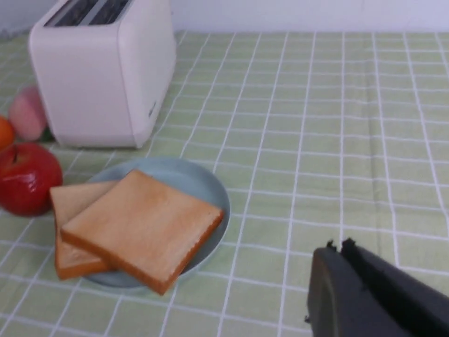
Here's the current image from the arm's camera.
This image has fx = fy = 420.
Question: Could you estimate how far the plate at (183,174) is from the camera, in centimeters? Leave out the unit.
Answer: 50.4

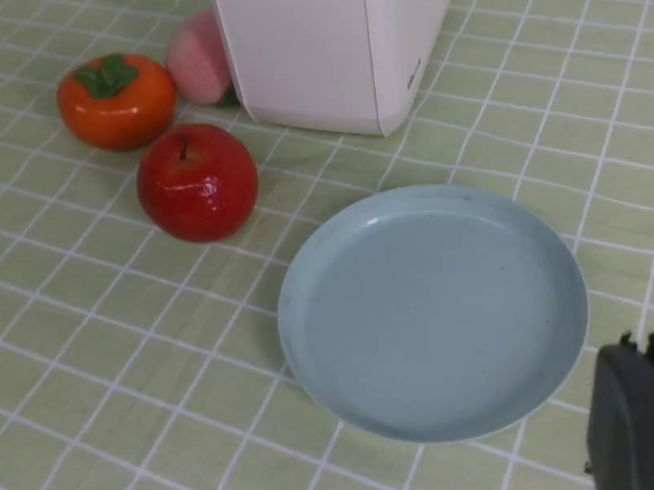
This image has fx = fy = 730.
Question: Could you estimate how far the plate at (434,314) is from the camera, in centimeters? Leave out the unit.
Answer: 46.0

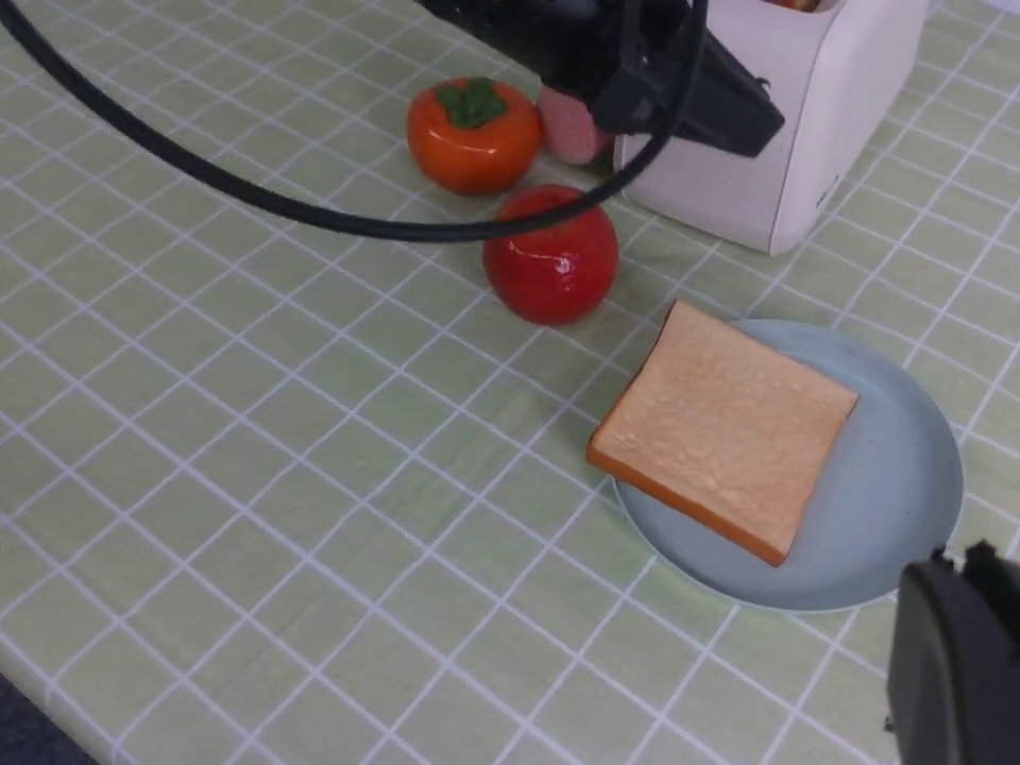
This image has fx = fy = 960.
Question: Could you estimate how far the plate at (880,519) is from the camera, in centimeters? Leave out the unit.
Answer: 51.2

